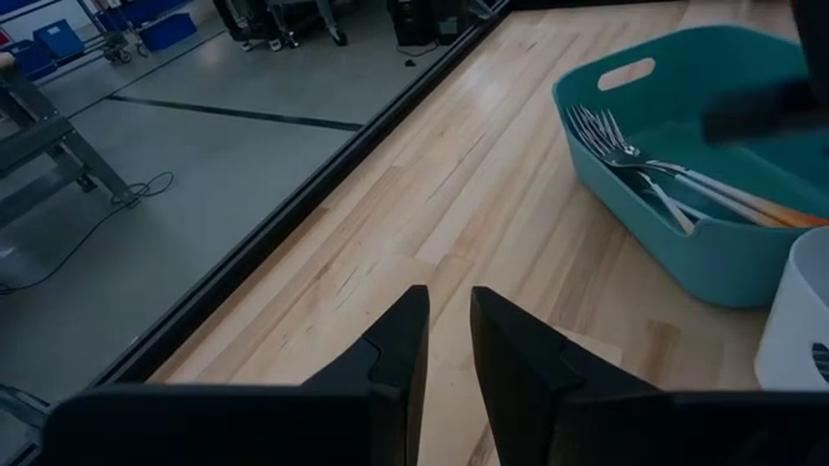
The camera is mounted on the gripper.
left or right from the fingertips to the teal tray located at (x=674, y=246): right
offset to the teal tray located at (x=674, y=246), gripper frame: 5.4 inches to the right, 1.3 inches down, 5.1 inches forward
